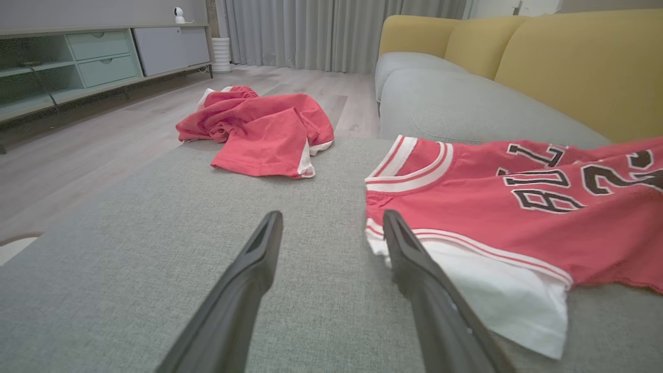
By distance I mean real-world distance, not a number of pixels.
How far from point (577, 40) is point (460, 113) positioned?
0.655m

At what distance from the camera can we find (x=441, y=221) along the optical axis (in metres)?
0.234

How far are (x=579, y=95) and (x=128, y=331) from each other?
4.049 feet

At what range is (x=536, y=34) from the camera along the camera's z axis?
3.532 feet

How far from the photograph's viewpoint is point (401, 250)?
0.277 feet

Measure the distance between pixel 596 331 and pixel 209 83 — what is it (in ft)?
9.629

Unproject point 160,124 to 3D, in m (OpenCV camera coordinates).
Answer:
(-1.028, -0.438, 1.487)

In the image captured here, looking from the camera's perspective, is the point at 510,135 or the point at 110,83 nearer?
the point at 510,135

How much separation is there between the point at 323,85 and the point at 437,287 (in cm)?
283.9

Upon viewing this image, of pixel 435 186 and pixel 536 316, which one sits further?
pixel 435 186

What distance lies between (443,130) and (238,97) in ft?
1.526

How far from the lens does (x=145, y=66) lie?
1.790m

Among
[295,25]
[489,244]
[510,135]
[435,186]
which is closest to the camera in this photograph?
[489,244]

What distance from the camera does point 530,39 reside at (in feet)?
3.672

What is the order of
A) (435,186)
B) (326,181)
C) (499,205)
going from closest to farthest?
(499,205)
(435,186)
(326,181)

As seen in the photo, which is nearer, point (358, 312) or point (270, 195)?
point (358, 312)

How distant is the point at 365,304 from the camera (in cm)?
17.8

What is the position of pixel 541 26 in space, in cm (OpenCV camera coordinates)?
(93.4, -76.4, 107.2)

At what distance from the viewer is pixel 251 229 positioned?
231mm

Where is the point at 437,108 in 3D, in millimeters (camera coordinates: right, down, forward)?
(298, -254, 710)

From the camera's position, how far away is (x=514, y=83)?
121.2 centimetres

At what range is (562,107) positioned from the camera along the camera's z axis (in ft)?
2.867

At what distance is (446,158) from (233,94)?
1.069ft
